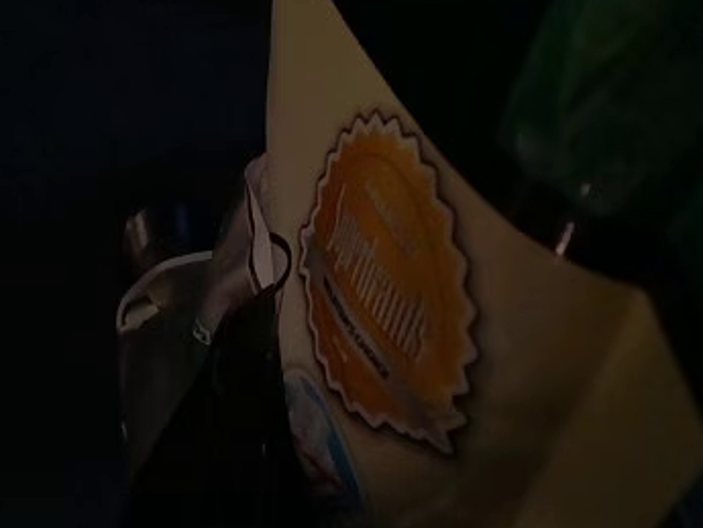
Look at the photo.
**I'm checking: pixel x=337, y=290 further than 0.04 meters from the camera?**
yes

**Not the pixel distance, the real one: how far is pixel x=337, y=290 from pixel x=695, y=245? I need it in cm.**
2.7 centimeters

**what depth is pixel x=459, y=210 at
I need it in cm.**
6.2 centimeters

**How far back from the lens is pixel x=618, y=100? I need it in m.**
0.053 meters

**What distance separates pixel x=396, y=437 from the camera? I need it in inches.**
2.6 inches

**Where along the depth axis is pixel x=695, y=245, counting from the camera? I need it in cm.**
5.4 centimeters

